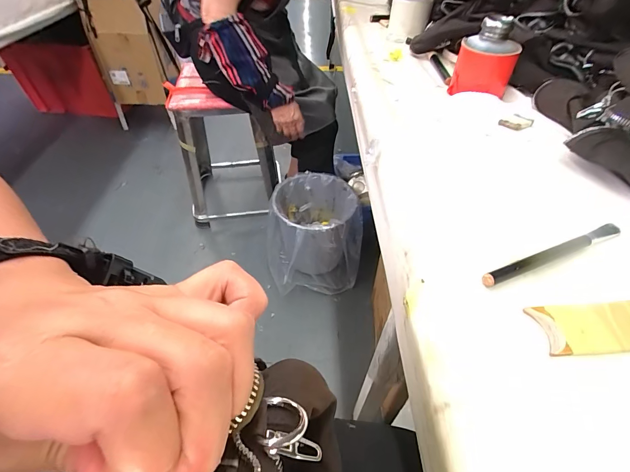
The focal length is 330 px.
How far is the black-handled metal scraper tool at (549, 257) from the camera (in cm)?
26.8
